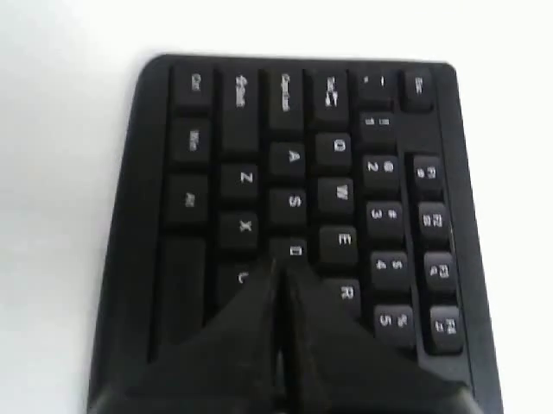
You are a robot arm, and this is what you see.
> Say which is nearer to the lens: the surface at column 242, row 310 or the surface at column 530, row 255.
The surface at column 242, row 310 is the nearer one.
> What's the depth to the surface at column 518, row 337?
Around 18.2 centimeters.
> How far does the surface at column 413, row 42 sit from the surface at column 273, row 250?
Approximately 13.3 centimeters.
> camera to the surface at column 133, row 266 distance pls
16.0 centimeters, roughly.
